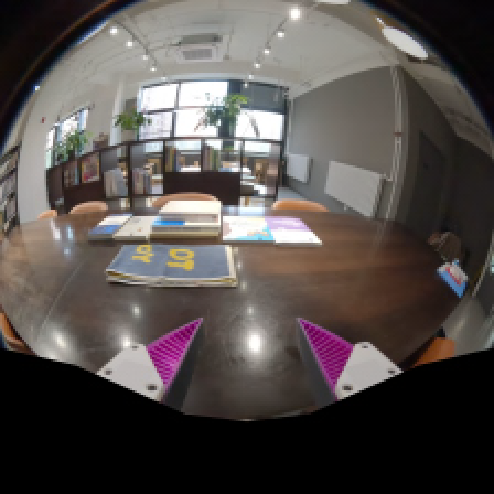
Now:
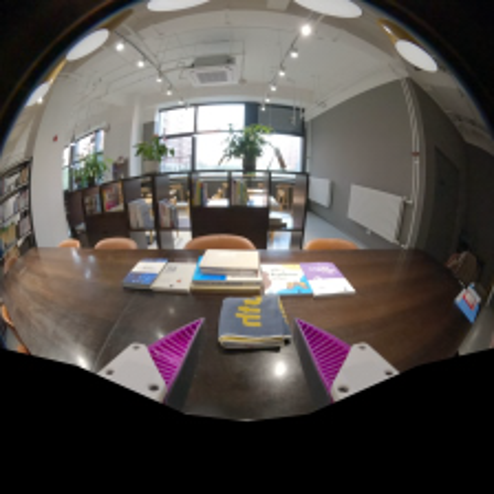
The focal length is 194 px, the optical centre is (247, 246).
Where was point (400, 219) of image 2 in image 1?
[378, 196]
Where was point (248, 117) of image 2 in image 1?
[230, 94]
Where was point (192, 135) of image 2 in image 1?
[173, 111]
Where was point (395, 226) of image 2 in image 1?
[373, 202]
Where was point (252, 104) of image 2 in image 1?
[235, 82]
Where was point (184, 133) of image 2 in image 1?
[165, 109]
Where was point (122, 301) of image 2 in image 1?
[85, 251]
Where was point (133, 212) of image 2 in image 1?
[108, 181]
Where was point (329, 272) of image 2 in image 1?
[295, 225]
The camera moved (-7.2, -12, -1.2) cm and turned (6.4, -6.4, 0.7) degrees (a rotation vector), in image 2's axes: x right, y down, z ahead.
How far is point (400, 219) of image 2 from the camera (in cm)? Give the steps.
Match in image 1: (378, 196)
Lens distortion: too large to triangulate
Depth by eye ≈ 207.0 cm
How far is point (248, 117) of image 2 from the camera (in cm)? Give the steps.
Match in image 1: (230, 94)
Lens distortion: too large to triangulate
Depth by eye ≈ 525.9 cm
